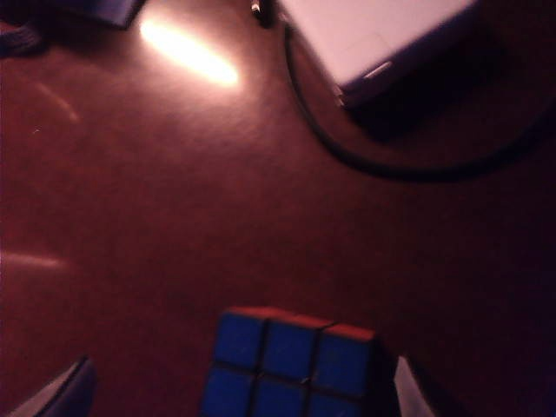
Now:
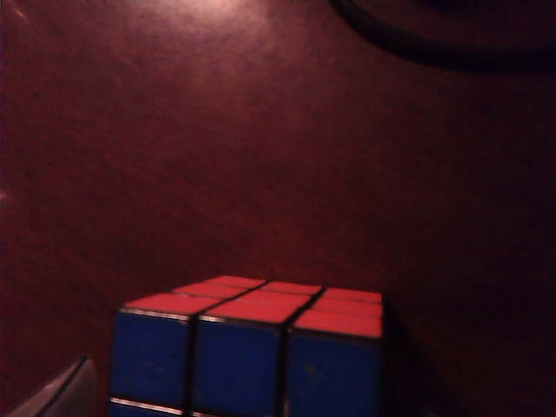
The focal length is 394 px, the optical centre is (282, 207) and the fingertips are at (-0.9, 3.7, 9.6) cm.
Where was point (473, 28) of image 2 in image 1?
[402, 154]
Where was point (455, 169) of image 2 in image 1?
[396, 243]
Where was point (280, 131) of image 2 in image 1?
[284, 215]
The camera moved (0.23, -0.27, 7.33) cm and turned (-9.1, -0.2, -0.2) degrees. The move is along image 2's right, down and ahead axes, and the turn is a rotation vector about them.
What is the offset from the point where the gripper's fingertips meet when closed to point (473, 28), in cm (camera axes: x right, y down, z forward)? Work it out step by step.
Match in image 1: (402, 154)
Lens distortion: small
Without the rotation = (402, 154) rotated by (9.1, 0.2, 0.2) degrees = (408, 89)
Disparity in x = 408 - 473 = -65 px
Pixels from centre = 408 - 282 = 126 px
Depth = (focal length * move right - pixels from centre * move ahead) / disparity = (394 * 0.23 - 126 * 7.33) / (-65) = (90.62 - 923.58) / (-65) = -832.96 / (-65) = 12.8 cm
Right of the camera = (x - centre x) * depth / focal length = (473 - 282) * 12.8 / 394 = 6.2 cm
Down from the camera = (y - centre y) * depth / focal length = (28 - 207) * 12.8 / 394 = -5.8 cm
From the fingertips = (right, down, depth) - fingertips = (6.2, -5.8, 12.8) - (-0.9, 3.7, 9.6) = (7.1, -9.5, 3.2) cm
If I closed now, would that point be between the fingertips? no
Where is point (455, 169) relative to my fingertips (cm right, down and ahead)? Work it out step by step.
Match in image 1: (396, 243)
Lens distortion: small
Without the rotation = (396, 243) rotated by (9.1, 0.2, 0.2) degrees = (397, 181)
Disparity in x = 397 - 455 = -58 px
Pixels from centre = 397 - 282 = 115 px
Depth = (focal length * move right - pixels from centre * move ahead) / disparity = (394 * 0.23 - 115 * 7.33) / (-58) = (90.62 - 842.95) / (-58) = -752.33 / (-58) = 13.0 cm
Right of the camera = (x - centre x) * depth / focal length = (455 - 282) * 13.0 / 394 = 5.7 cm
Down from the camera = (y - centre y) * depth / focal length = (169 - 207) * 13.0 / 394 = -1.3 cm
From the fingertips = (right, down, depth) - fingertips = (5.7, -1.3, 13.0) - (-0.9, 3.7, 9.6) = (6.6, -5.0, 3.4) cm
If I closed now, would that point be between the fingertips? no
